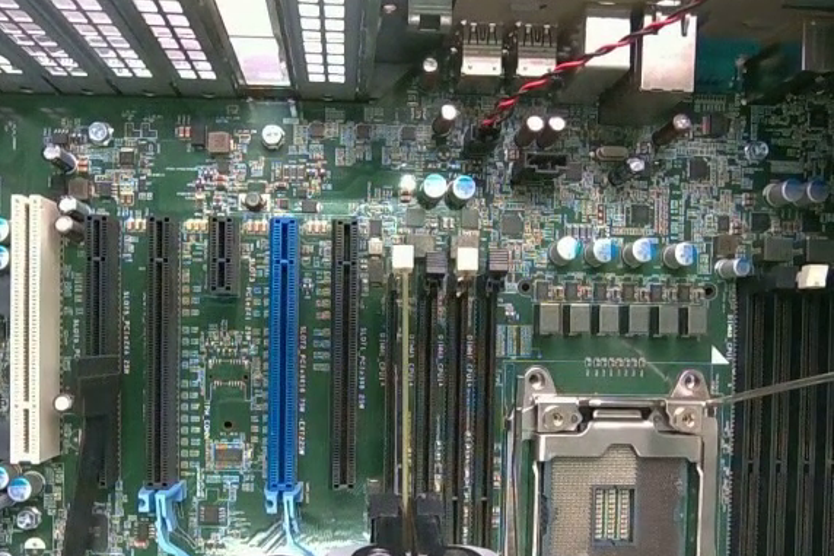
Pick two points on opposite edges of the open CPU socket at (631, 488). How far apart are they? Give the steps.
True size ≈ 6.6 cm
Opposite edges: (536, 486), (716, 490)
Apparent size = sqrt((716 - 536)^2 + (490 - 486)^2) = 180 px
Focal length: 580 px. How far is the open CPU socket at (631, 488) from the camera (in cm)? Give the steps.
Depth = focal length * true size / apparent size = 580 * 6.6 / 180 = 21.3 cm
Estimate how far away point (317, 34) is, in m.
0.157
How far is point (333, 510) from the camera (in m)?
0.202
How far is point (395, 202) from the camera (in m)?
0.201
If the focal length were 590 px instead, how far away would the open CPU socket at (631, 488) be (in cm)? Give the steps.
Depth = focal length * true size / apparent size = 590 * 6.6 / 180 = 21.6 cm
